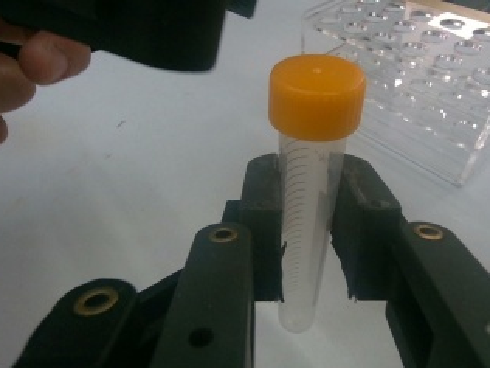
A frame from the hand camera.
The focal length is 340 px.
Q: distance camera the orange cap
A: approx. 0.066 metres
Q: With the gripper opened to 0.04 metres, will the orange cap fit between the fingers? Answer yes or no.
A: yes
